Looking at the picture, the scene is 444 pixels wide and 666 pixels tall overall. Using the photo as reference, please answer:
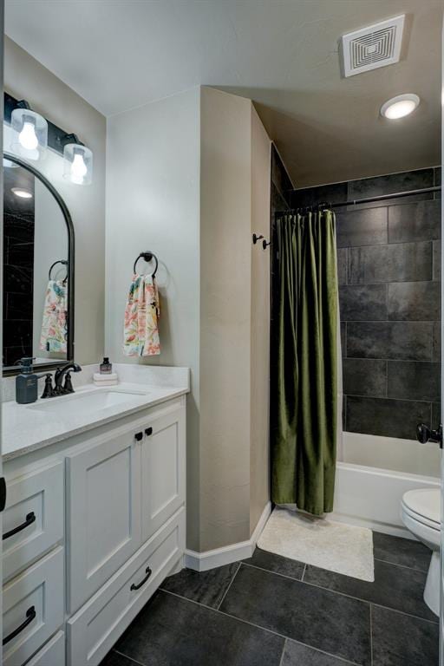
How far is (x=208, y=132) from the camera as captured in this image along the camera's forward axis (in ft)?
5.68

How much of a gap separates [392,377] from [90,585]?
235cm

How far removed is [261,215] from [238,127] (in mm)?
472

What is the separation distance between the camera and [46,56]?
5.08 feet

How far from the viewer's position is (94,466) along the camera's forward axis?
113 centimetres

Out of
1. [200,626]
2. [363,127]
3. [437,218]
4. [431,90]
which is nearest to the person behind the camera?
[200,626]

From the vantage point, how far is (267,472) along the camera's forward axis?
218 cm

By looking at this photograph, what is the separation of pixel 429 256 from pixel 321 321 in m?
1.08

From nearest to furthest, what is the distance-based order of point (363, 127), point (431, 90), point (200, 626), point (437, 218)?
point (200, 626)
point (431, 90)
point (363, 127)
point (437, 218)

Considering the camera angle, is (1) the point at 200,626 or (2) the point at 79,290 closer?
(1) the point at 200,626

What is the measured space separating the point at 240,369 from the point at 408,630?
1.31 metres

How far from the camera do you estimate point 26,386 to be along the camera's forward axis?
4.66 ft

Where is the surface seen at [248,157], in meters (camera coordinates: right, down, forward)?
(0.14, -0.94, 1.78)

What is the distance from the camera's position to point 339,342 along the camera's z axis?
105 inches

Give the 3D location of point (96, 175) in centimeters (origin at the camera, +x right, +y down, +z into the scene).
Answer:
(-73, -91, 193)

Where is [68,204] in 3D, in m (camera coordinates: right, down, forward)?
(-0.81, -0.68, 1.75)

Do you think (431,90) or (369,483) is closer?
(431,90)

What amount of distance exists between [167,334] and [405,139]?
6.47 feet

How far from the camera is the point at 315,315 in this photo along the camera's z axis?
215 cm

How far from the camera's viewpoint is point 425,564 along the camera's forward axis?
179cm

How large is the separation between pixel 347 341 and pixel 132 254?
1831 mm

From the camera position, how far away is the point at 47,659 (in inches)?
37.6

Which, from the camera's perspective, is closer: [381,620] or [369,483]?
[381,620]
